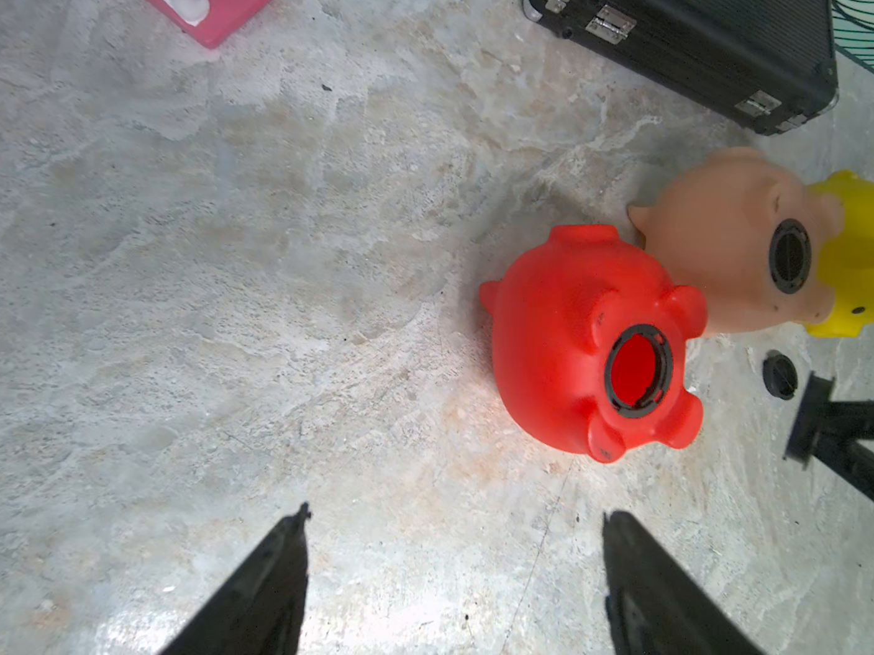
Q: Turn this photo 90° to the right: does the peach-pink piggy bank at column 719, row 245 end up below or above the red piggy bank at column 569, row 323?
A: below
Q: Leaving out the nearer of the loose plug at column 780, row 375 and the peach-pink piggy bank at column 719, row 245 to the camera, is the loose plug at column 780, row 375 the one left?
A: yes
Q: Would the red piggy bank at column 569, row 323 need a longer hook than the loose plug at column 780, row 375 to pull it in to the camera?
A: no
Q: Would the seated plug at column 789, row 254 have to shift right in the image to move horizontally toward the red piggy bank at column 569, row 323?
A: no
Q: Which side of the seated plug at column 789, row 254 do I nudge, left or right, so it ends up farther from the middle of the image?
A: left
